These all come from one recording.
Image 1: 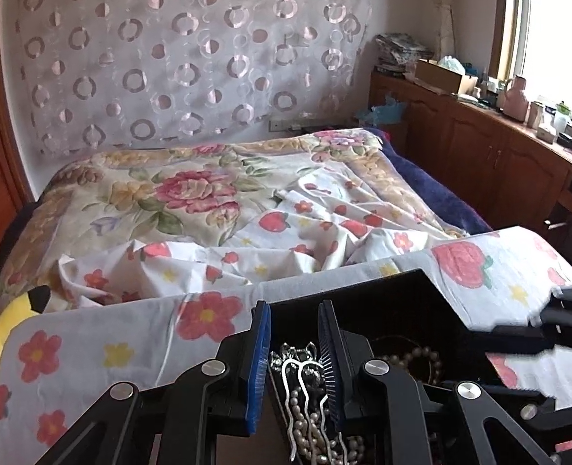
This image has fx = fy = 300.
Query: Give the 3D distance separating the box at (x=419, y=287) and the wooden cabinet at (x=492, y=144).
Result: 139.5 centimetres
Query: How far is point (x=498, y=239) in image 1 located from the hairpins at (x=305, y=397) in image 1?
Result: 32.6 centimetres
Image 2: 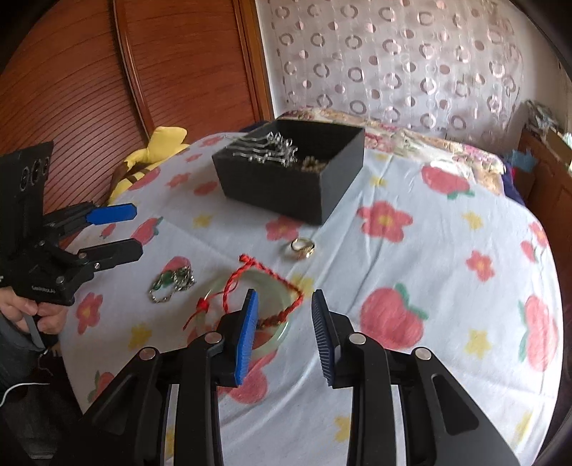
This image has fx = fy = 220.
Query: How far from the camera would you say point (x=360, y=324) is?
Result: 13.4 centimetres
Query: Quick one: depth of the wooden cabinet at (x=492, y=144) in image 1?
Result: 116.9 centimetres
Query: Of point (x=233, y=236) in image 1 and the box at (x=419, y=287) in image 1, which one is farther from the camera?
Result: point (x=233, y=236) in image 1
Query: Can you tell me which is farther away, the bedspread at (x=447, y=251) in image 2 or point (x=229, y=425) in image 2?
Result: the bedspread at (x=447, y=251) in image 2
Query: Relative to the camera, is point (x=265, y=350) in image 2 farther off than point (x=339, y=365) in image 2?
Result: yes
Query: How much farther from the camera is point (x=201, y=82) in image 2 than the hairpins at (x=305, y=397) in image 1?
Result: 63.3 centimetres
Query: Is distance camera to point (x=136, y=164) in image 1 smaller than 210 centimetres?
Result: yes
